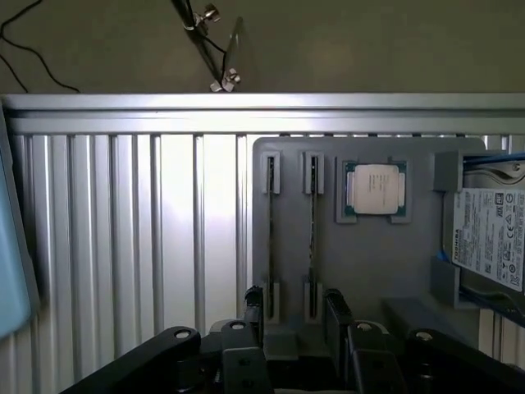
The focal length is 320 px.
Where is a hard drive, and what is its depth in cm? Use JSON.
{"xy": [484, 242], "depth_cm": 22.4}
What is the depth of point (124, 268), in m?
0.303
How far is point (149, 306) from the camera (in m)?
0.304
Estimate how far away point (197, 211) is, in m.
0.301
